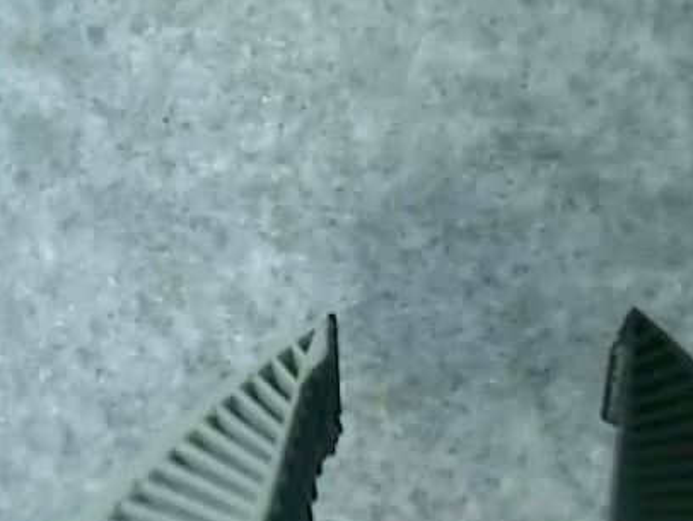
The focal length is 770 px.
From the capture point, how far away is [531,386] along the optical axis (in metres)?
0.122

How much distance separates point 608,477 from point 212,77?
0.089 m

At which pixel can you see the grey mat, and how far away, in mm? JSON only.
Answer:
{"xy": [386, 41], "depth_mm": 115}

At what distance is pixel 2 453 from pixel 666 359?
11.4 centimetres

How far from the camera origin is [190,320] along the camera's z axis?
0.130 meters

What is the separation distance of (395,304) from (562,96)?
0.135 ft

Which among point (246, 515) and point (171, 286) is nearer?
point (246, 515)

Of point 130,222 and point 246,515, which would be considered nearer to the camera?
point 246,515

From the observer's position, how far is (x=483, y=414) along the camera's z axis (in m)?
0.125

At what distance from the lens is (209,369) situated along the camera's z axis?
132mm

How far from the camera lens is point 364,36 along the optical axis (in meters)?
0.115

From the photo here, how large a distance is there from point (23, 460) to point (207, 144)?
68mm

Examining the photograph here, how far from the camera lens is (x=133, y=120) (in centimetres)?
12.4

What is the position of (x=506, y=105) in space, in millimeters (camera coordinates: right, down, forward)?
(24, -23, 113)

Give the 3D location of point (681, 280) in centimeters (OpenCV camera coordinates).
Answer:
(5.1, 0.3, 11.4)

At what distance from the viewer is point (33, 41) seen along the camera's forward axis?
125mm

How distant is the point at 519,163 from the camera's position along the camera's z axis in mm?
115
